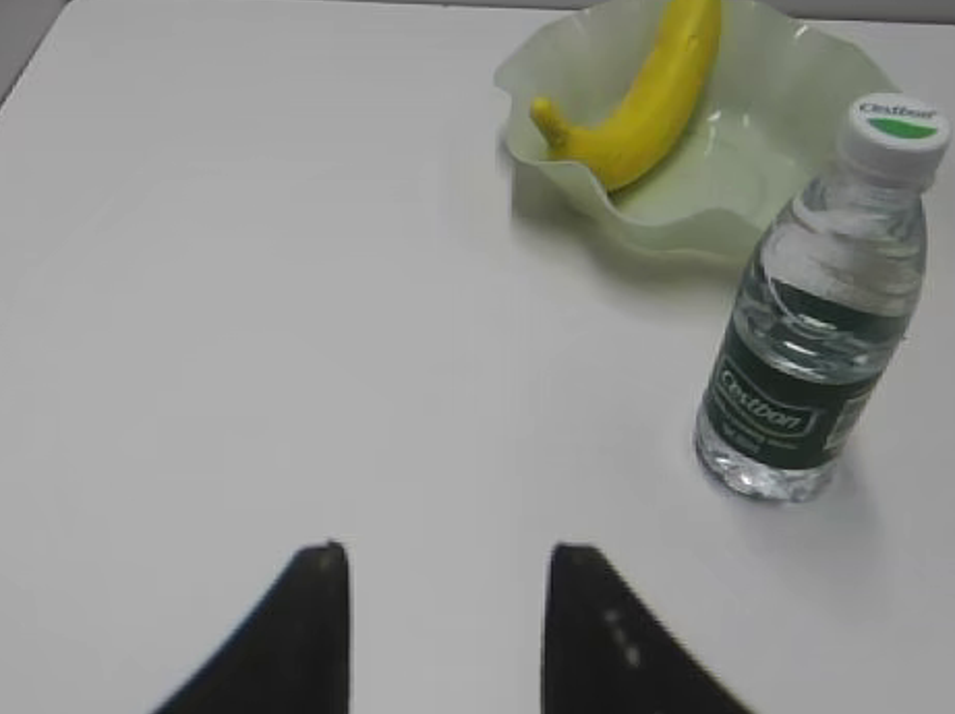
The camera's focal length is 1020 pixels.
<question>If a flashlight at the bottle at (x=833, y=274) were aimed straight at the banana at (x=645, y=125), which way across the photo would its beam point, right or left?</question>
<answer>Left</answer>
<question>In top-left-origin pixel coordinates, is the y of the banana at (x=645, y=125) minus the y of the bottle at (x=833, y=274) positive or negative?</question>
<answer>Negative</answer>
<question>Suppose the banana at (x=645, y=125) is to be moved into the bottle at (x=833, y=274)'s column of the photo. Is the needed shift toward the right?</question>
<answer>Yes</answer>
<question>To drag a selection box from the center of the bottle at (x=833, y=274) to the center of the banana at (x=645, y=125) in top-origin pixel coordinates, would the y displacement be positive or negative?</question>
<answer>Negative</answer>
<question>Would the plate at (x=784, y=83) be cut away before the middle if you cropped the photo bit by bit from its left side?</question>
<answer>No</answer>
